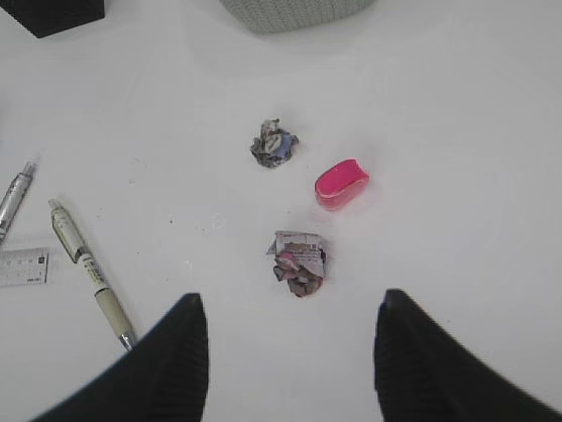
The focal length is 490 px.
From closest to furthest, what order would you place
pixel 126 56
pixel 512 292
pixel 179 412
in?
pixel 179 412 → pixel 512 292 → pixel 126 56

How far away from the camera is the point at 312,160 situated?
38.4 centimetres

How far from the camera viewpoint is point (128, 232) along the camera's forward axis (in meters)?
0.41

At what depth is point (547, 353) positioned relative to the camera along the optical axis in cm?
31.5

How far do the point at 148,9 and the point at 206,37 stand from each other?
0.07m

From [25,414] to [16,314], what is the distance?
0.08 m

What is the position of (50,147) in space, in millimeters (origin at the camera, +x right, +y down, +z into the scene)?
(-202, -56, 443)

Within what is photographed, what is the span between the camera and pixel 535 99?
1.166ft

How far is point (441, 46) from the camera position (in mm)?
382

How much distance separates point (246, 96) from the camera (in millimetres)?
411

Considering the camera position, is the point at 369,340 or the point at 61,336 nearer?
the point at 369,340

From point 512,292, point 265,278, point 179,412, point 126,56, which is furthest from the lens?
point 126,56

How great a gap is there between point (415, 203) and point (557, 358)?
0.13 meters

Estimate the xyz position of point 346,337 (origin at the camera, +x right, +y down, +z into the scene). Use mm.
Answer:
(46, 88, 346)

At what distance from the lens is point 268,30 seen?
413mm

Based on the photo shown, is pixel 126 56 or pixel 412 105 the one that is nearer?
pixel 412 105

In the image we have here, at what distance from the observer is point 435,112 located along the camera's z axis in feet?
1.22

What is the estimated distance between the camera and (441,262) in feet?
1.12

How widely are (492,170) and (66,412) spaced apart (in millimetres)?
337

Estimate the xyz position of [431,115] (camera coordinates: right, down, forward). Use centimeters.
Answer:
(11.3, -7.2, 37.0)

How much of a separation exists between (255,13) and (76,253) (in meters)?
0.24

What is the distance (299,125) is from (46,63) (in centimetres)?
25.3

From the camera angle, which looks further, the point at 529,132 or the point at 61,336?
the point at 61,336
